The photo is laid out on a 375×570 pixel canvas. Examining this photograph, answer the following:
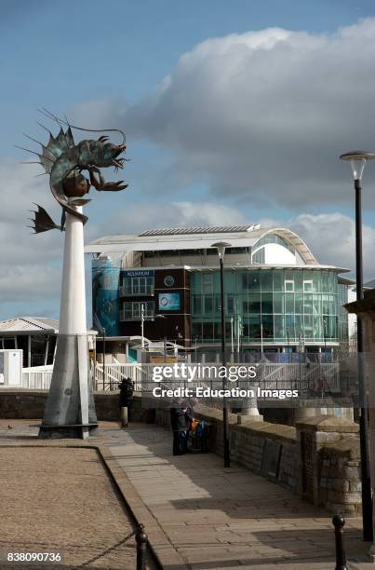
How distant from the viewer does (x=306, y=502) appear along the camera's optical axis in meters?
13.2

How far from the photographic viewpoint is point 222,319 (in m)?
20.8

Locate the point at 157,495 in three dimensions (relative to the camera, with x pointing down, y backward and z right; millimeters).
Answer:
(3369, -14867, -476)

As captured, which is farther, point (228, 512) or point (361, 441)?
point (228, 512)

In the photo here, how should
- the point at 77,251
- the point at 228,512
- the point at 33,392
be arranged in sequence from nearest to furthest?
1. the point at 228,512
2. the point at 77,251
3. the point at 33,392

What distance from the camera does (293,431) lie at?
51.4 ft

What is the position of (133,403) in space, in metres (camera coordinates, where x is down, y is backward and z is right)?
(4.44, -34.81, -2.02)

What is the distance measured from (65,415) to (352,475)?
15865 millimetres

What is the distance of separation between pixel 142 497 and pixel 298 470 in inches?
103

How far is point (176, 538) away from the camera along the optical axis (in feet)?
36.0

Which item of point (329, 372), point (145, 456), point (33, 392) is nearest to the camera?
point (145, 456)

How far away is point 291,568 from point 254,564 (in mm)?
426

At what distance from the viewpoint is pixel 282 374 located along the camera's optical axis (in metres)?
48.2

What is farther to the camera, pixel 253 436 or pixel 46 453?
pixel 46 453

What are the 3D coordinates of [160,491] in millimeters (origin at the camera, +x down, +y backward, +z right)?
(3423, -15445, -448)

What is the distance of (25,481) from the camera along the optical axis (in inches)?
677

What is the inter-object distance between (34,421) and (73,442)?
32.5 feet

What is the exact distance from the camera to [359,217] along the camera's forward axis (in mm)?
11531

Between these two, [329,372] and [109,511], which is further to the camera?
[329,372]

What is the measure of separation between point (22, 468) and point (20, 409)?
1661cm

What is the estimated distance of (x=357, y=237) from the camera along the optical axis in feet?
37.7

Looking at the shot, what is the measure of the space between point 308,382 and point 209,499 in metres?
32.6

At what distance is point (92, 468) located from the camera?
63.9 feet
